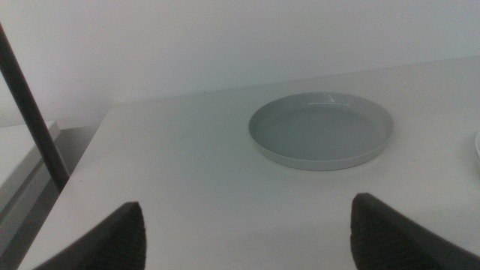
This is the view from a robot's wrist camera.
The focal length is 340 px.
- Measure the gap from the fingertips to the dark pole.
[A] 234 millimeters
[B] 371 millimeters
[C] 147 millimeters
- [B] 371 millimeters
